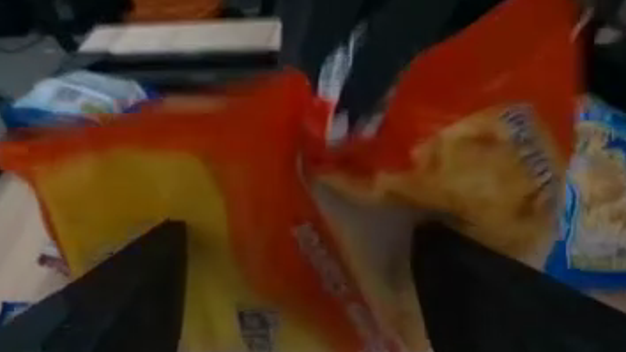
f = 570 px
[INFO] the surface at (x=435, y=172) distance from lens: 4.1 in
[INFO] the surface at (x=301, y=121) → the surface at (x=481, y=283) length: 1.6 in
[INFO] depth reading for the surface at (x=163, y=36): 31.6 in
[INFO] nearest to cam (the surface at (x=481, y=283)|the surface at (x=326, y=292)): The surface at (x=481, y=283)
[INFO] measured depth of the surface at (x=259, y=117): 3.9 in
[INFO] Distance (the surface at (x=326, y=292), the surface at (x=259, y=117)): 1.4 in
